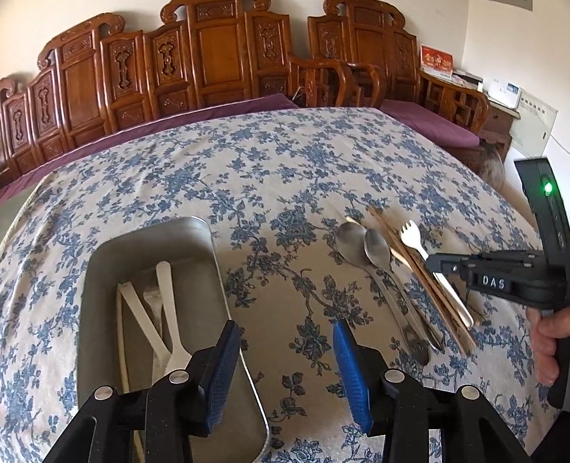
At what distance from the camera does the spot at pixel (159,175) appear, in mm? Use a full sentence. The estimated depth of the spot at pixel (159,175) from the camera is 405 millimeters.
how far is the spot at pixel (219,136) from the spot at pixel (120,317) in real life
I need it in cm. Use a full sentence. The estimated distance from the spot at pixel (219,136) to the spot at pixel (120,317) is 41.6 centimeters.
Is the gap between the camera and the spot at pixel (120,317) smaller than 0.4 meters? Yes
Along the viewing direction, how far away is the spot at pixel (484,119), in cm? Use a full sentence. From the lens, the spot at pixel (484,119) is about 94.1 centimeters away.
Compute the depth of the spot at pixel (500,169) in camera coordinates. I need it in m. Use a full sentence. The camera is separated from the spot at pixel (500,169) by 1.280 meters.
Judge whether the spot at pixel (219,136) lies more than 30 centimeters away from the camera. Yes
